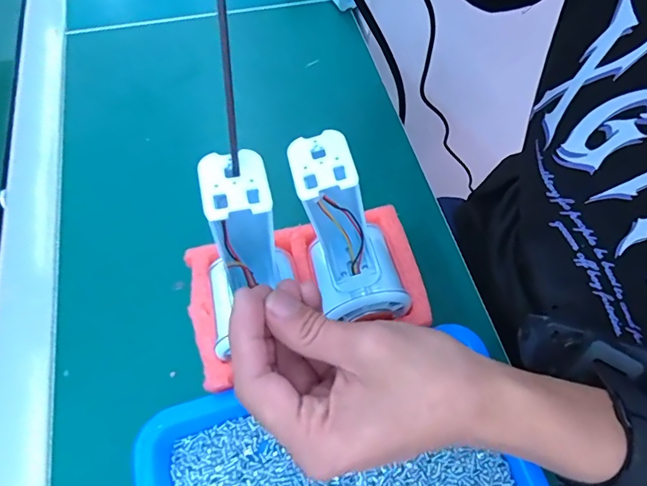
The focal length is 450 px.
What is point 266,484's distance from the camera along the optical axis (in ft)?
0.88

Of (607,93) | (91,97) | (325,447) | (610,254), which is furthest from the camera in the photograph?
(91,97)

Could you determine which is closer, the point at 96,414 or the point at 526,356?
the point at 526,356

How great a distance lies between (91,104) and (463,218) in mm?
403

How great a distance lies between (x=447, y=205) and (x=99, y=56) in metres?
0.42

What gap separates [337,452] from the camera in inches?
6.60

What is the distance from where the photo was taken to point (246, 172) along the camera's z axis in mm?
185

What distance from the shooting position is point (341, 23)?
0.49 meters

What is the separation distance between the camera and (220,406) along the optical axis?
0.28m

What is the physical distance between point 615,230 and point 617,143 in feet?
0.18

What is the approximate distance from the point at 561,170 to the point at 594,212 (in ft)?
0.11

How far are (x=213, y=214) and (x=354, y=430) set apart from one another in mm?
97

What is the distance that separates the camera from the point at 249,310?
0.624 ft

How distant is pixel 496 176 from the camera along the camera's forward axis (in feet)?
1.50

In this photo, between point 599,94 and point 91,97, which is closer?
point 599,94

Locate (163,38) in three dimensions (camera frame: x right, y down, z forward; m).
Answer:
(-0.169, -0.218, 0.498)

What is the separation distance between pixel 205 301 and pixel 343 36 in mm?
328

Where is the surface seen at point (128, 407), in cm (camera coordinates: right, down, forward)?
(-13.3, 11.3, 32.4)

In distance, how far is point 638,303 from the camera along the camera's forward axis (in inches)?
10.49

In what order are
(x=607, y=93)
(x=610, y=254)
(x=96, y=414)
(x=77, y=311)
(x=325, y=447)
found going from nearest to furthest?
1. (x=325, y=447)
2. (x=607, y=93)
3. (x=610, y=254)
4. (x=96, y=414)
5. (x=77, y=311)

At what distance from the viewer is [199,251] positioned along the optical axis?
1.005 ft

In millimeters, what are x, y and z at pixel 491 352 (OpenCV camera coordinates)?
(115, 74, 299)

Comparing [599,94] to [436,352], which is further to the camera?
[599,94]
